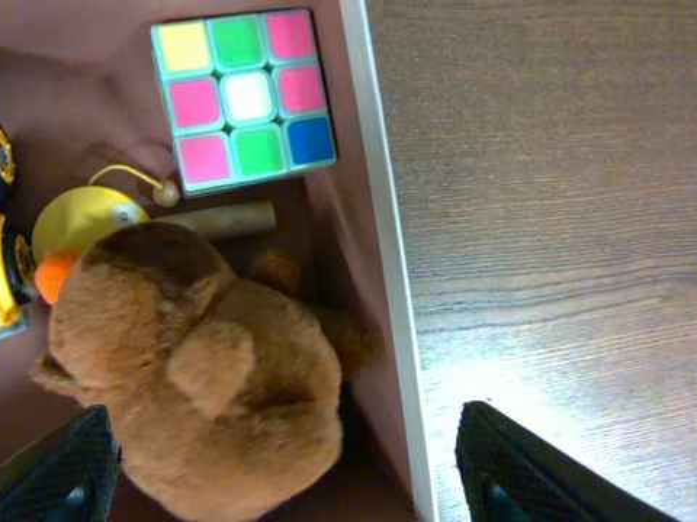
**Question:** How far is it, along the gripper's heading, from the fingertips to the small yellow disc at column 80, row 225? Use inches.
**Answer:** About 4.4 in

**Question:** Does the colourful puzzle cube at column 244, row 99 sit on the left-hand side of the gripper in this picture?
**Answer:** Yes

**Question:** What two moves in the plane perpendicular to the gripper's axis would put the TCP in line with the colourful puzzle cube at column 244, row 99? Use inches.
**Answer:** Left 0.6 in, up 2.0 in

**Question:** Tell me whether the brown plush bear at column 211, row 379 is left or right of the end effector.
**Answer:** Left

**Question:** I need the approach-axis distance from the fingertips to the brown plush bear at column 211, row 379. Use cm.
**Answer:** About 4.0 cm

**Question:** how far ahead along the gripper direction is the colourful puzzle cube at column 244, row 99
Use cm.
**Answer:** About 10.1 cm

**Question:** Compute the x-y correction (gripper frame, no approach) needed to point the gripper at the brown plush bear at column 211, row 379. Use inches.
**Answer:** Left 0.9 in, down 0.8 in

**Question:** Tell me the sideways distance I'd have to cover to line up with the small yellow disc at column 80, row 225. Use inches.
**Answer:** Left 3.5 in

